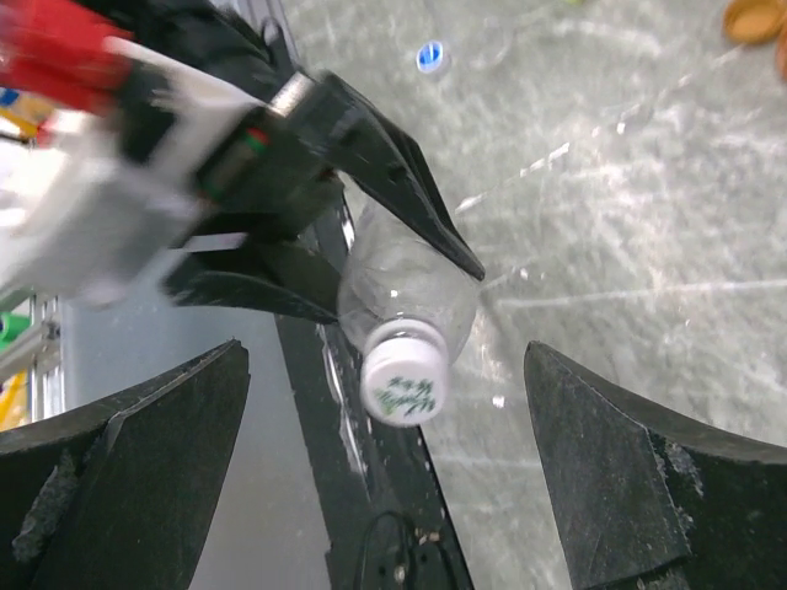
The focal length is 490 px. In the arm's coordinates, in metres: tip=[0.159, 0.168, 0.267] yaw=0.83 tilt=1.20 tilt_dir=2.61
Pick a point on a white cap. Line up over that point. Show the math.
White cap: pixel (406, 368)
Going straight down, the gripper lands at: (400, 356)
Error right in the image ≈ 0.001 m
Error up in the image ≈ -0.004 m
Image right, in the arm's axes = (cos(yaw), sin(yaw)) = (cos(0.83), sin(0.83)) = (0.675, 0.738)
Image up, in the arm's axes = (-sin(yaw), cos(yaw)) = (-0.738, 0.675)
Move = error right * image right + error up * image up = 0.001 * (0.675, 0.738) + (-0.004) * (-0.738, 0.675) = (0.004, -0.002) m
Target = tip + move = (0.159, 0.168) + (0.004, -0.002) = (0.163, 0.166) m
Distance to move = sqrt(0.004^2 + (-0.002)^2) = 0.004 m
Lined up before the move (within 0.02 m)? 0.004 < 0.02, so yes
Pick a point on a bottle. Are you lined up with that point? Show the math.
Bottle: pixel (408, 304)
Going straight down, the gripper lands at: (400, 356)
Error right in the image ≈ -0.009 m
Error up in the image ≈ 0.023 m
Image right, in the arm's axes = (cos(yaw), sin(yaw)) = (cos(0.83), sin(0.83)) = (0.675, 0.738)
Image up, in the arm's axes = (-sin(yaw), cos(yaw)) = (-0.738, 0.675)
Move = error right * image right + error up * image up = -0.009 * (0.675, 0.738) + 0.023 * (-0.738, 0.675) = (-0.023, 0.009) m
Target = tip + move = (0.159, 0.168) + (-0.023, 0.009) = (0.136, 0.177) m
Distance to move = sqrt((-0.023)^2 + 0.009^2) = 0.025 m
Lined up (within 0.02 m)? 0.025 >= 0.02, so no
